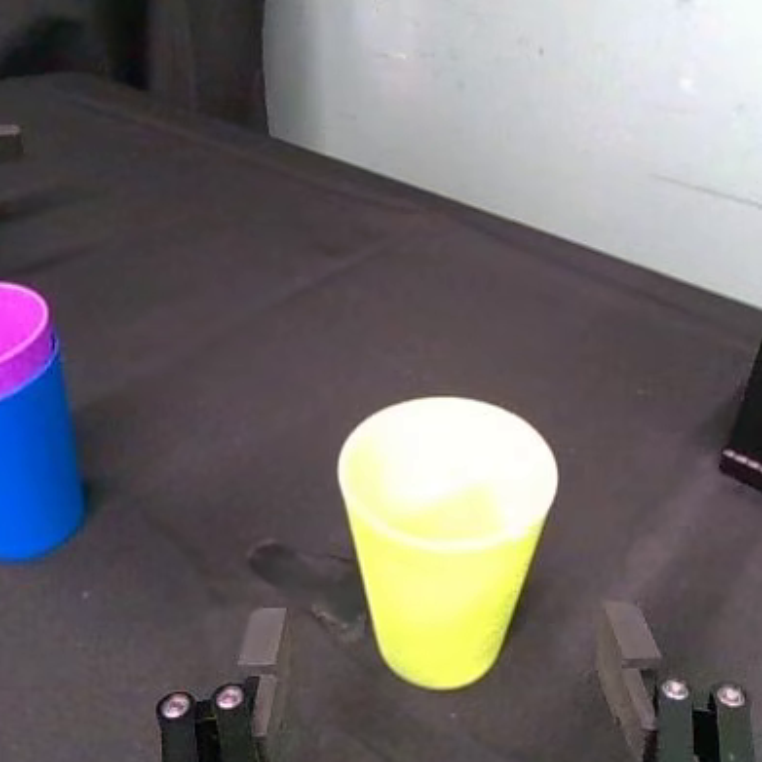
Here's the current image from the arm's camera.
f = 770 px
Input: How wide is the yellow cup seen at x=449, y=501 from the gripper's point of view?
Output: Around 0.055 m, I'd say.
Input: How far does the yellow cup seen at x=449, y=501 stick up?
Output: It's 0.083 m tall.
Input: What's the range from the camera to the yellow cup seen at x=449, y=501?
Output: The depth is 0.259 m.
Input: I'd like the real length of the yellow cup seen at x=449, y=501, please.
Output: close to 0.092 m
